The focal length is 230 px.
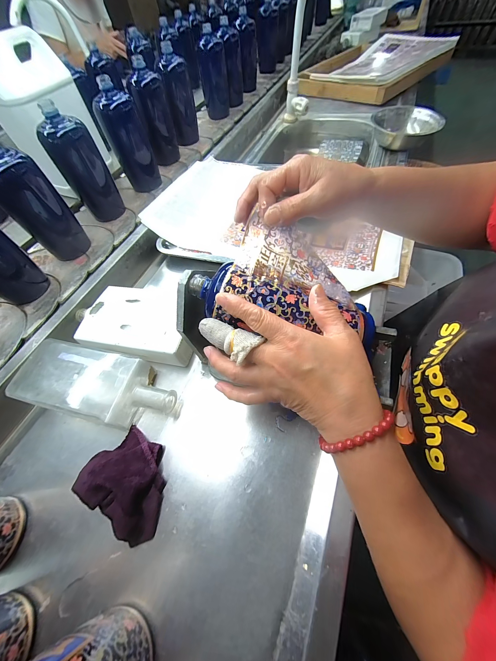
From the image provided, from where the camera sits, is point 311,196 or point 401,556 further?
point 311,196

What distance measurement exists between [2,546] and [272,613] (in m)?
0.28

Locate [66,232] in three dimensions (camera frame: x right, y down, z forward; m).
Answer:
(-0.355, -0.191, 0.454)

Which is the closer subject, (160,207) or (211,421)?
(211,421)

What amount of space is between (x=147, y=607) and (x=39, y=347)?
1.111 ft

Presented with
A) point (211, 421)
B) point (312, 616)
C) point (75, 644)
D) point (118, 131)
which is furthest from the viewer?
point (118, 131)

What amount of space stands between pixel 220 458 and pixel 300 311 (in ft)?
0.65

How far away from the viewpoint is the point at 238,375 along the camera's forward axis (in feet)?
0.69

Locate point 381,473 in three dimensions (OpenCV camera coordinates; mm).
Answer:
(100, 107, 174)

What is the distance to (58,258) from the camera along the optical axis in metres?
0.47

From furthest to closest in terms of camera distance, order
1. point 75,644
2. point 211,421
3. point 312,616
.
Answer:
point 211,421 > point 312,616 > point 75,644

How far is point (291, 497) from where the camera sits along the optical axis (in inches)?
9.86

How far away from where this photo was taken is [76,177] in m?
0.47

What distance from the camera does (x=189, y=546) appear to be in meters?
0.24

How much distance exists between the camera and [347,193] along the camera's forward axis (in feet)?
0.73

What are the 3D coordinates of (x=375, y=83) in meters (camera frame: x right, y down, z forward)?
(0.401, -0.775, 0.729)

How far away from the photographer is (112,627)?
0.621 ft

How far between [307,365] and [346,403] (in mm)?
40

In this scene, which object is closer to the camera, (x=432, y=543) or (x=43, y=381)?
(x=432, y=543)

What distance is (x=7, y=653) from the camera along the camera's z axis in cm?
19.5

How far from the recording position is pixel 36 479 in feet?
0.97

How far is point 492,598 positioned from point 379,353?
21.2 cm

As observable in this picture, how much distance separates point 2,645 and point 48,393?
21.6 cm
